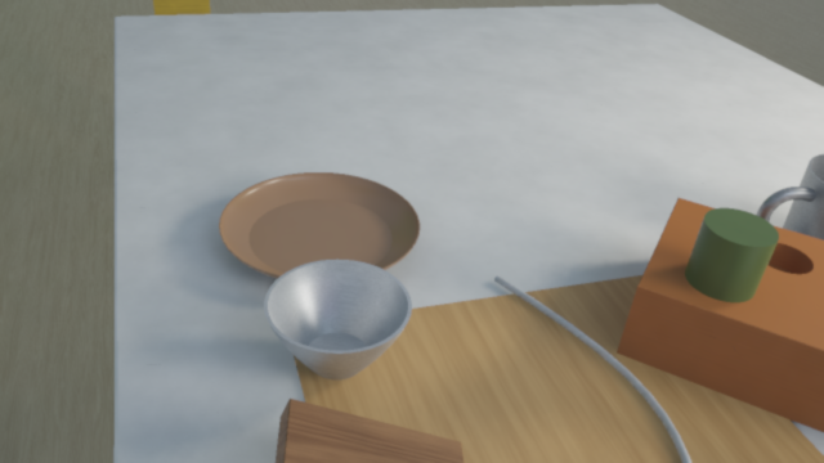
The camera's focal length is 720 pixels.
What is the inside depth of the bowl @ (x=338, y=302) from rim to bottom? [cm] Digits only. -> 4
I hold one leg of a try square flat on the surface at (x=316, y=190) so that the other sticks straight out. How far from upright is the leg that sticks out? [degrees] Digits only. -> 26
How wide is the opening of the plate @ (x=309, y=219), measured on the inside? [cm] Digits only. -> 14
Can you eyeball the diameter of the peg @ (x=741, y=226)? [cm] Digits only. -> 4
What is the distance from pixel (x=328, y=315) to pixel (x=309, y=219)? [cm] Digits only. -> 13
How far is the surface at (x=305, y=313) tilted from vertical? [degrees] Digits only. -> 31
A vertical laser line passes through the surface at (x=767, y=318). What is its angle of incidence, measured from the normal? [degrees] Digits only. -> 0
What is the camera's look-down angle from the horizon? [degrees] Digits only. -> 33
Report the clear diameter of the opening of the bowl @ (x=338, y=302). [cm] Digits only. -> 8
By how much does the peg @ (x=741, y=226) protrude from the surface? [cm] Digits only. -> 4
